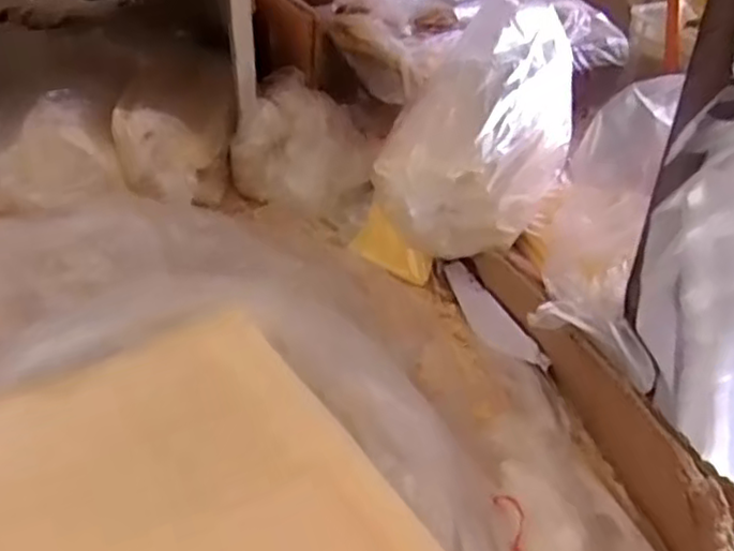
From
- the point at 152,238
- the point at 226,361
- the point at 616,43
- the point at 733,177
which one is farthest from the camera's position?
the point at 616,43

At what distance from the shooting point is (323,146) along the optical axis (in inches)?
37.30

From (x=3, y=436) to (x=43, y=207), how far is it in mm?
383

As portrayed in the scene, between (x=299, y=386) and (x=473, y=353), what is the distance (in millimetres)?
201

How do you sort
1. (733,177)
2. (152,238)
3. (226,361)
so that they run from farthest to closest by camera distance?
(152,238) → (226,361) → (733,177)

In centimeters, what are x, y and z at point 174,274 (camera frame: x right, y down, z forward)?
(-21.1, 0.0, 81.5)

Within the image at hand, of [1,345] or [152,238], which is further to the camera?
[152,238]

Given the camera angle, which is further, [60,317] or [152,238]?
[152,238]

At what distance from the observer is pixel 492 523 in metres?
0.579

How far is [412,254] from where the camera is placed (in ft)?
2.862

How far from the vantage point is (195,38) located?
1119 millimetres

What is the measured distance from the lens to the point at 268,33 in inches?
43.99

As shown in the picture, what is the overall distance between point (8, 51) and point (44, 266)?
35.1cm

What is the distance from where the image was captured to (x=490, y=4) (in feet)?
2.621

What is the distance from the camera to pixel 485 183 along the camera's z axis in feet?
2.265

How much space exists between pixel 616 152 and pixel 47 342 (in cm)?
60.2

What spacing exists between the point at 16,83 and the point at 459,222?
0.613m

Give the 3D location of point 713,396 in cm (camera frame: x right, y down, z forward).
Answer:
(23.9, 8.3, 49.4)

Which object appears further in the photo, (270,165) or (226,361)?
(270,165)

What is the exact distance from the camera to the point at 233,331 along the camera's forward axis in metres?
0.728

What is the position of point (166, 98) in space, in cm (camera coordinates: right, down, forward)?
(-26.6, -23.6, 99.8)

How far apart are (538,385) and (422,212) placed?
0.665 ft

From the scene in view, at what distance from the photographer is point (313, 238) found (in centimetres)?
89.8
